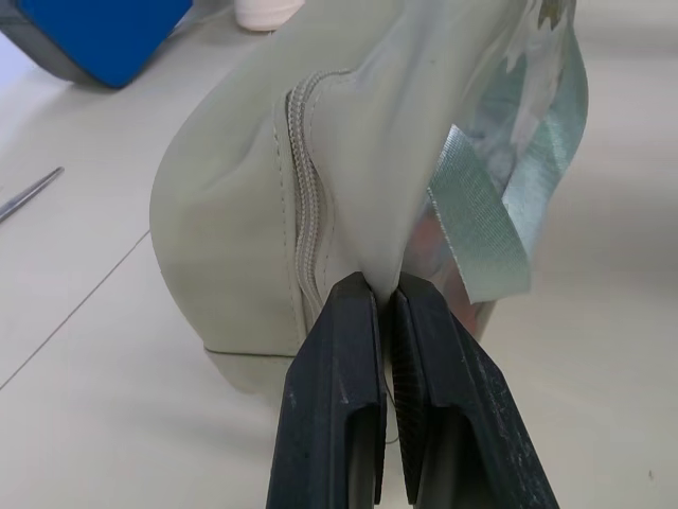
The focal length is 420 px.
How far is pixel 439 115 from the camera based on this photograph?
9.1cm

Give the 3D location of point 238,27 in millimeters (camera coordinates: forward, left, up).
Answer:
(522, 128, 290)

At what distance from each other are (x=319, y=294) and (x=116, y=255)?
239 mm

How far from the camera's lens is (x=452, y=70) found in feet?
0.309

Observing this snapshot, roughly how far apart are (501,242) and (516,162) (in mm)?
72

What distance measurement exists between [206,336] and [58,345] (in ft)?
0.557

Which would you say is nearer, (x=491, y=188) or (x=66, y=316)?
(x=491, y=188)

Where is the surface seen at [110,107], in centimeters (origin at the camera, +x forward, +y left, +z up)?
(44.7, 24.8, 16.2)

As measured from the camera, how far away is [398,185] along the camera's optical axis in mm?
90

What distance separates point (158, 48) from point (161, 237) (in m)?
0.503

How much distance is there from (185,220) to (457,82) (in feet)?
0.266

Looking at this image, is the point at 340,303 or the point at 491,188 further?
the point at 491,188

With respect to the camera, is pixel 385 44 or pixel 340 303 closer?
pixel 340 303

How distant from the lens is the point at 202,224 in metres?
0.119

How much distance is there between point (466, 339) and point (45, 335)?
0.949 feet

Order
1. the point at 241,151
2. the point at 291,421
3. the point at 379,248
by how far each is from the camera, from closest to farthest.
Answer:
the point at 291,421 < the point at 379,248 < the point at 241,151

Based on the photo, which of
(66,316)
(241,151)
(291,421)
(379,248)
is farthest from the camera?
(66,316)

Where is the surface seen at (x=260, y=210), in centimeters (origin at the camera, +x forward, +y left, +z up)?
(11.1, 2.1, 1.2)

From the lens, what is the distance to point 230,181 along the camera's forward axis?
113 millimetres

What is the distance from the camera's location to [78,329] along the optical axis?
26.2 centimetres

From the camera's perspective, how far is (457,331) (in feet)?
0.234

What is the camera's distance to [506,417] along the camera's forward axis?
0.061m

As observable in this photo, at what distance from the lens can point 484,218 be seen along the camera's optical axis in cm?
12.3
